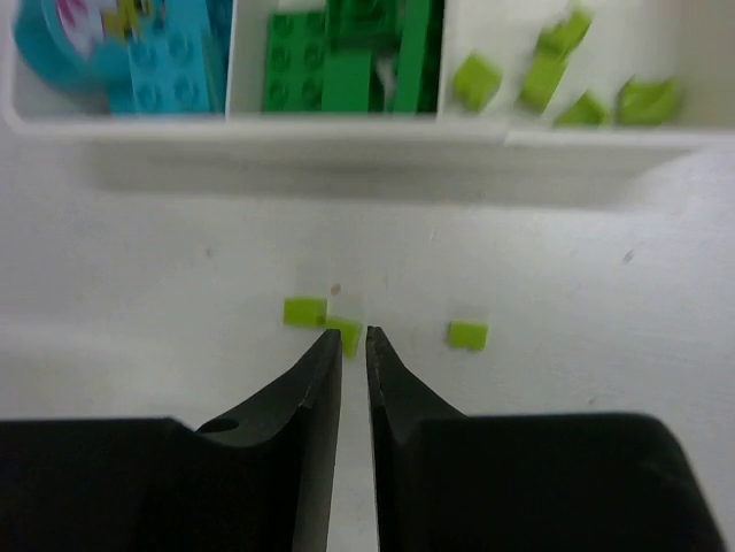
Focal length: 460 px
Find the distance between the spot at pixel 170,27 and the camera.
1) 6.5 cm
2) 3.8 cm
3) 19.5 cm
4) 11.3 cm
3
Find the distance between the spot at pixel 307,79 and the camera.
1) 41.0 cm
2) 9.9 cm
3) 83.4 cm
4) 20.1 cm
4
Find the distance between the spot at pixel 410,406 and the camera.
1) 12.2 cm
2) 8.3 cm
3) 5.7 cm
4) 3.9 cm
2
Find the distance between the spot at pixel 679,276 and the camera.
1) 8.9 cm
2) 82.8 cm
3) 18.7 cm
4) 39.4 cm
3
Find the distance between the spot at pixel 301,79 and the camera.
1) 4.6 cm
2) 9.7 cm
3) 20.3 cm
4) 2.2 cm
3
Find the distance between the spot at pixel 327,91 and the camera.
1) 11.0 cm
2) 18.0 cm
2
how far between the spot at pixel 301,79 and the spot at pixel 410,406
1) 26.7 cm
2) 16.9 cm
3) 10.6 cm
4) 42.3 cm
2
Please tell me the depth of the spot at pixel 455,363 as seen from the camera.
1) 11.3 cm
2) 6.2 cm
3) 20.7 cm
3
